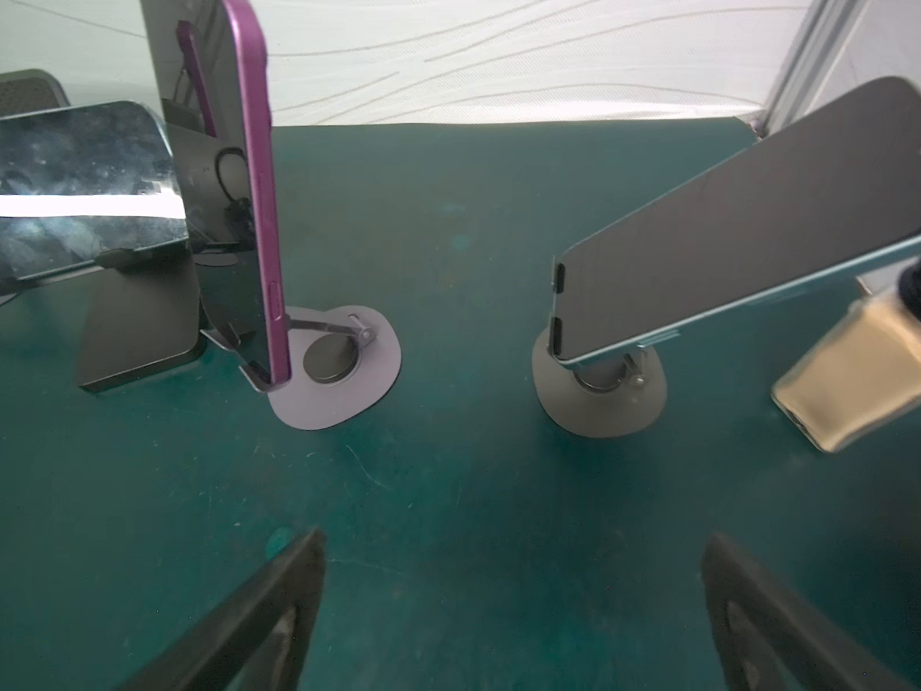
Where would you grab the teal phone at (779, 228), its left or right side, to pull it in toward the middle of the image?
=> left
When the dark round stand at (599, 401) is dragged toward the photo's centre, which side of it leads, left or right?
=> left
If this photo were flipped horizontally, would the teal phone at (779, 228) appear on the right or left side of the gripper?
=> left
